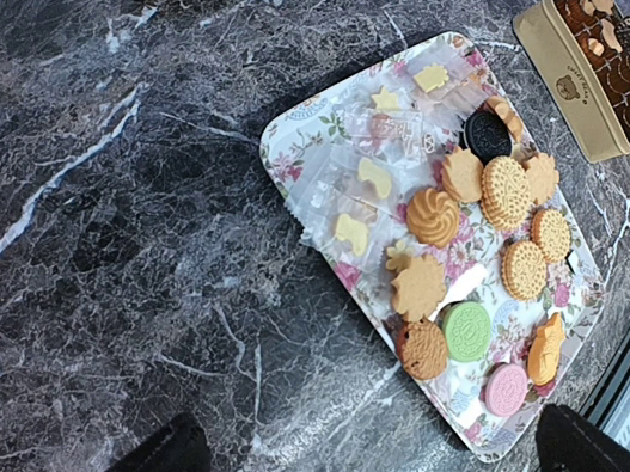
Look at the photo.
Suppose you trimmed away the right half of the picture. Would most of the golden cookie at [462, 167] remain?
no
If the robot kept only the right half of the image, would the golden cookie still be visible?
yes
